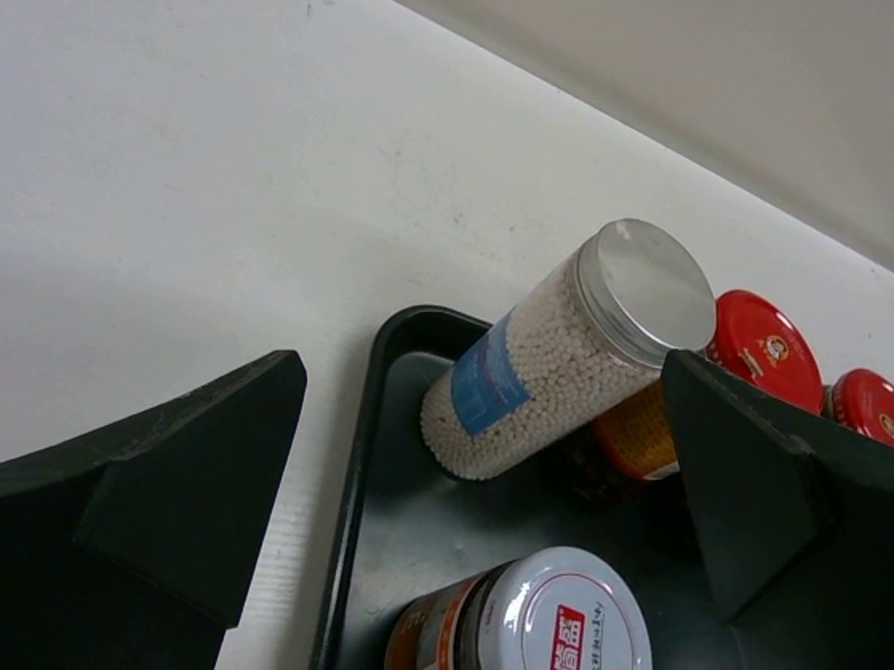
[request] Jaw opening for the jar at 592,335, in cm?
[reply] 5.3
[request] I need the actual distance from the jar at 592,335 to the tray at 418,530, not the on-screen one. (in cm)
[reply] 13.6
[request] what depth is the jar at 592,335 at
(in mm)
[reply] 222
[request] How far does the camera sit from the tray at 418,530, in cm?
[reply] 28.9
